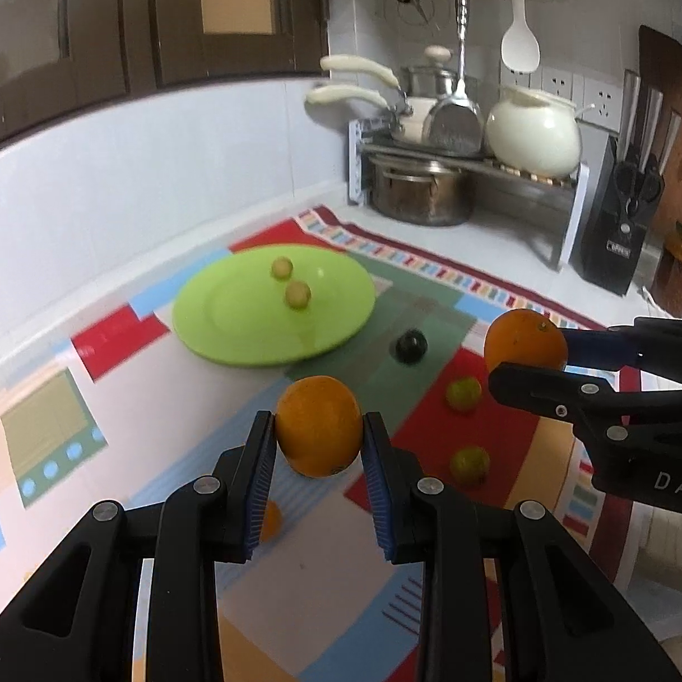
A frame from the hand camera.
1. in this photo, which way does the black knife block at <606, 247> have to slide to end up at the green plate at <232, 316>: right or left?
(A) right
(B) left
(B) left
2. In image coordinates, is the black knife block at <606, 247> located right or left of the small orange at <316, 414>?
(A) left
(B) right
(B) right
3. Looking at this image, is the small orange at <316, 414> too wide for a gripper whose fingers open to 1 centimeter?
(A) No
(B) Yes
(B) Yes
